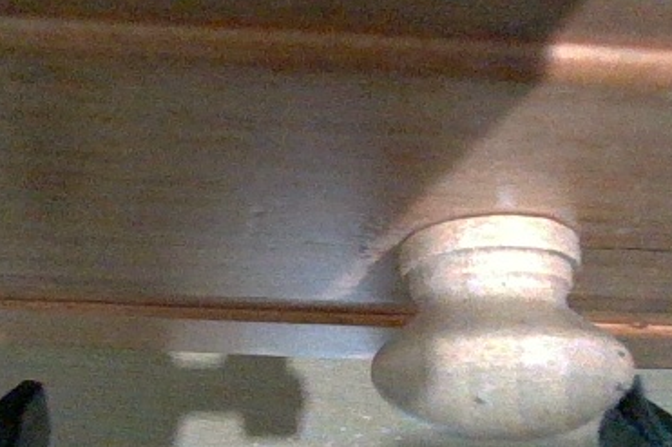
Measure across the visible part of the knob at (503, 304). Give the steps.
Actual size ≈ 2.7 cm
Edges: (503, 212), (503, 438)
Size in pixels = 438 - 212 = 226 px
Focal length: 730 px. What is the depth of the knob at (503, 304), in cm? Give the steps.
Distance from the camera = focal length * actual size / size in pixels = 730 * 2.7 / 226 = 8.7 cm
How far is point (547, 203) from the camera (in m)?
0.08
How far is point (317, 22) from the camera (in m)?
0.06
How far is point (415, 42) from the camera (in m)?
0.06
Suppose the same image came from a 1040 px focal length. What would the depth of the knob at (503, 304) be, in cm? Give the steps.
Distance from the camera = focal length * actual size / size in pixels = 1040 * 2.7 / 226 = 12.4 cm
